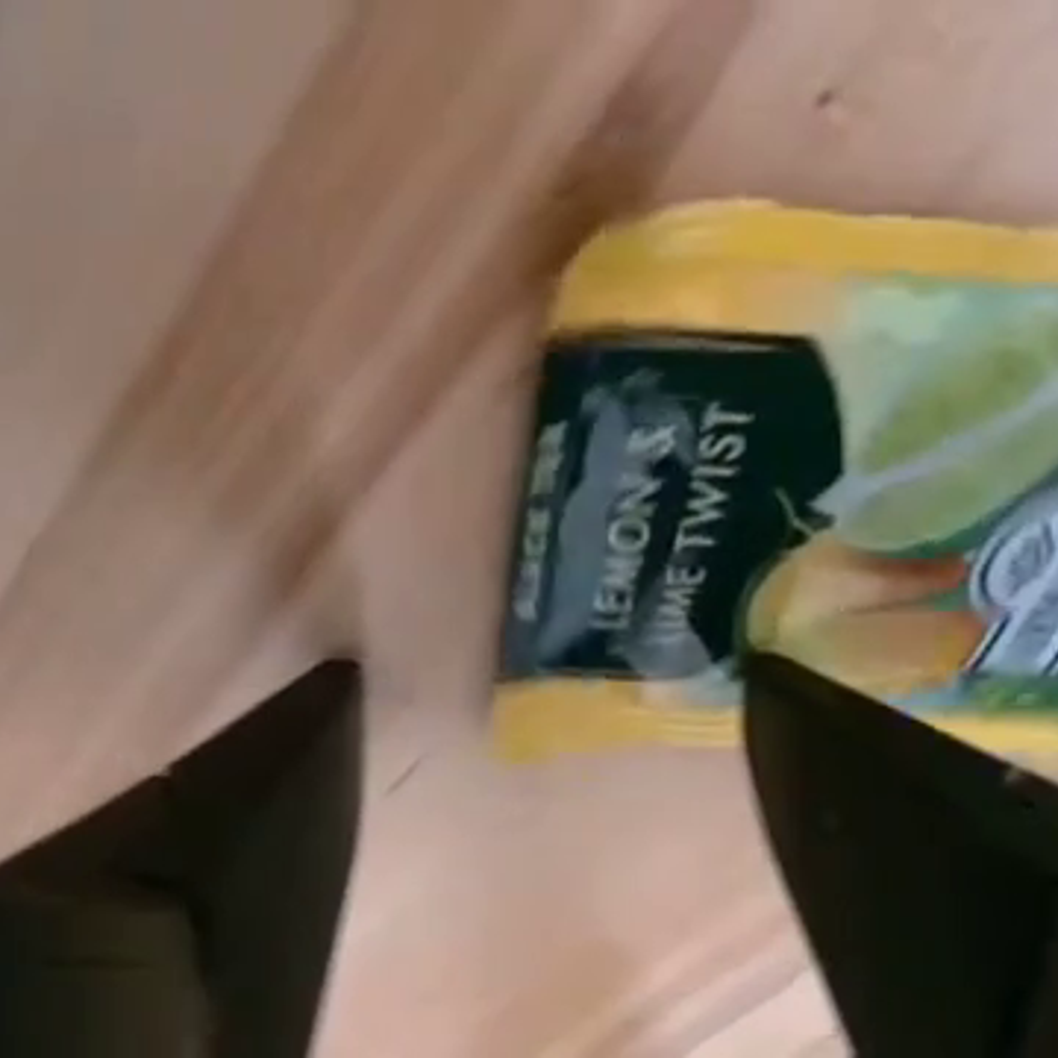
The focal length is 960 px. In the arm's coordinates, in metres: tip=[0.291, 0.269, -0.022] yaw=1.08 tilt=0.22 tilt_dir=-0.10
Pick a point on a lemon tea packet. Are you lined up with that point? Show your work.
Lemon tea packet: pixel (912, 436)
Spot straight below the gripper: (560, 703)
Offset right in the picture ≈ 0.030 m
Offset up in the picture ≈ 0.037 m
Picture right, in the arm's axes = (cos(yaw), sin(yaw)) = (cos(1.08), sin(1.08)) = (0.471, 0.882)
Picture up, in the arm's axes = (-sin(yaw), cos(yaw)) = (-0.882, 0.471)
Move = offset right × picture right + offset up × picture up = 0.030 × (0.471, 0.882) + 0.037 × (-0.882, 0.471) = (-0.019, 0.044) m
New position = tip + move = (0.291, 0.269) + (-0.019, 0.044) = (0.272, 0.313) m
Distance to move = √((-0.019)² + 0.044²) = 0.048 m
Lined up (within 0.02 m)? 0.048 ≥ 0.02, so no
